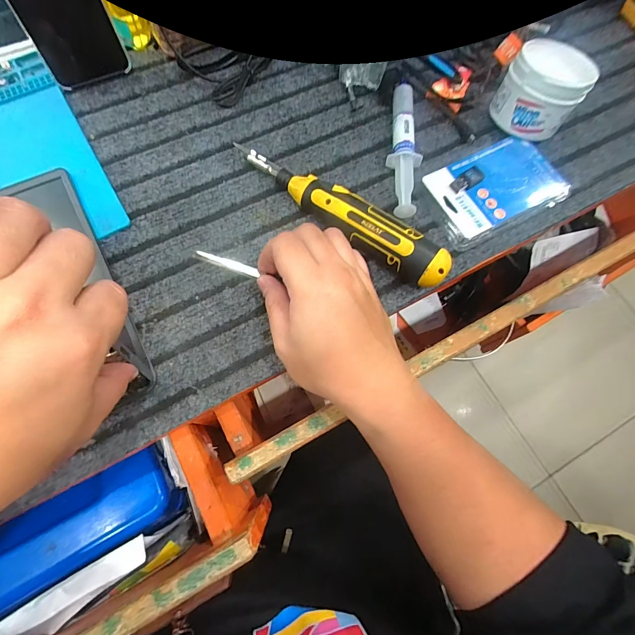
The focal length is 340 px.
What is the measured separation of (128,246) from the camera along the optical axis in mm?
314

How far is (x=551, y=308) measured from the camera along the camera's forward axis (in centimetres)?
80.6

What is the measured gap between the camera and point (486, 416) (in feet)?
3.36

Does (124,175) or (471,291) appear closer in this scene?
(124,175)

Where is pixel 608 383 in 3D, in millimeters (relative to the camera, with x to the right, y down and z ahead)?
(957, 219, 1147)

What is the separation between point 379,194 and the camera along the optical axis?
1.154 ft

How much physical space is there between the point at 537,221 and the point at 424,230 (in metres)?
0.12

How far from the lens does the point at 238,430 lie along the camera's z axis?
0.947 feet

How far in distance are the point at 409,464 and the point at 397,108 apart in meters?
0.35

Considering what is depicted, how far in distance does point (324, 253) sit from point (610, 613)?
11.79 inches

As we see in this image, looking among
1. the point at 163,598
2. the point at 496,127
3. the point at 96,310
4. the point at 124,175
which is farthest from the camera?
the point at 496,127

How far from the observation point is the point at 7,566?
26.9 cm

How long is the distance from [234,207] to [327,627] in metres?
0.37

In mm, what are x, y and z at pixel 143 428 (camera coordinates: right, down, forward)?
(-137, 88, 261)

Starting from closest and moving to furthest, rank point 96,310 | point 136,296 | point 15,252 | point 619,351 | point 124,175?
point 15,252 → point 96,310 → point 136,296 → point 124,175 → point 619,351

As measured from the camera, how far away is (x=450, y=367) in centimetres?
107.8

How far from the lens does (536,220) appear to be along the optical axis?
0.35 metres

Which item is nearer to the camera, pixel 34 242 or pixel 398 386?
pixel 34 242

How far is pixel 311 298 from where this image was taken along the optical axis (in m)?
0.23

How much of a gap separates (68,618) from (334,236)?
0.38 meters

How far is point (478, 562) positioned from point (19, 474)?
27.9cm

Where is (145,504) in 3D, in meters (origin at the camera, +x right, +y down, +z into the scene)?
(-0.156, 0.170, 0.299)

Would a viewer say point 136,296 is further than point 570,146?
No
